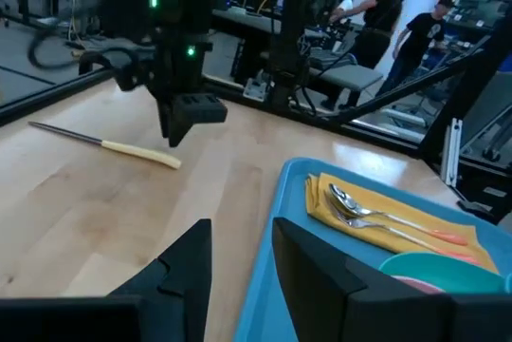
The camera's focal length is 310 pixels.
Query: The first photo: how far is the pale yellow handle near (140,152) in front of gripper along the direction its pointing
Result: 29.3 centimetres
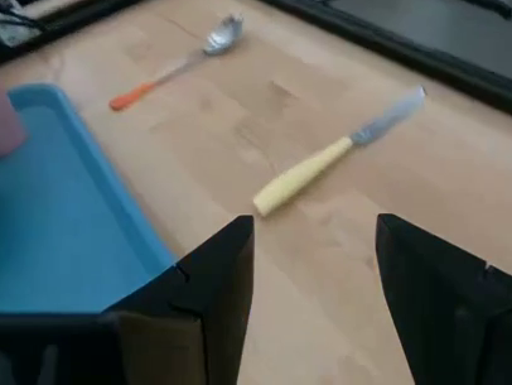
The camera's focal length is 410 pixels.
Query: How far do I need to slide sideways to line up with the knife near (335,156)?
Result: 4.5 centimetres to the right
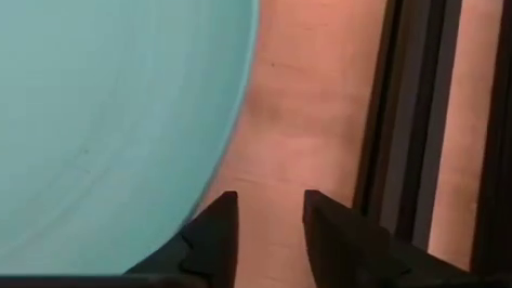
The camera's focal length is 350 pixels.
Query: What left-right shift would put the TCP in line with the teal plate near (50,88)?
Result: 7.6 centimetres to the left
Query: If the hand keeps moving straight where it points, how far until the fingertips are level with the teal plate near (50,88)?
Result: 2.5 centimetres
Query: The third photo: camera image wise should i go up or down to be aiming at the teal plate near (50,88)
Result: Up
